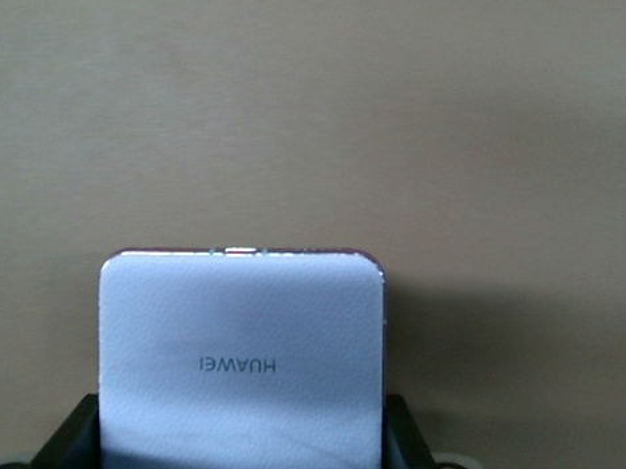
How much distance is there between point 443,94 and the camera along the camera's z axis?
0.595 feet

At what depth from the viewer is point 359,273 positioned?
13.7cm

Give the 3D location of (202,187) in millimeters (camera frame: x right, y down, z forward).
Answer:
(-38, -16, 177)

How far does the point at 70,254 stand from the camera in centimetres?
17.4

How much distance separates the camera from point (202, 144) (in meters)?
0.18

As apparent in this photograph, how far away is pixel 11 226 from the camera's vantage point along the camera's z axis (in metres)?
0.17

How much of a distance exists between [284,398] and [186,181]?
0.268 feet

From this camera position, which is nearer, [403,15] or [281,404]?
[281,404]

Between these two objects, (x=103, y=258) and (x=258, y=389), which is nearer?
(x=258, y=389)

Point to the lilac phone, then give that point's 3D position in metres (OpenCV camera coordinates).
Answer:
(244, 386), at (-0.018, 0.040, 0.136)

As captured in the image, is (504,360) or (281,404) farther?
(504,360)

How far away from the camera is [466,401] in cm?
18.8

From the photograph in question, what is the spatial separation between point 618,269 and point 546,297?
0.03 m

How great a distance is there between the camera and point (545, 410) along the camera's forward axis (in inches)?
7.52

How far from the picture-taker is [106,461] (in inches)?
5.28

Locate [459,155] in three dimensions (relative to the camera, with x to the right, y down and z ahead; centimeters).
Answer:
(5.1, -2.8, 18.3)

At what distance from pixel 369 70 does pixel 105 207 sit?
0.339 ft

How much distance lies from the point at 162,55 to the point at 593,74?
0.492 feet
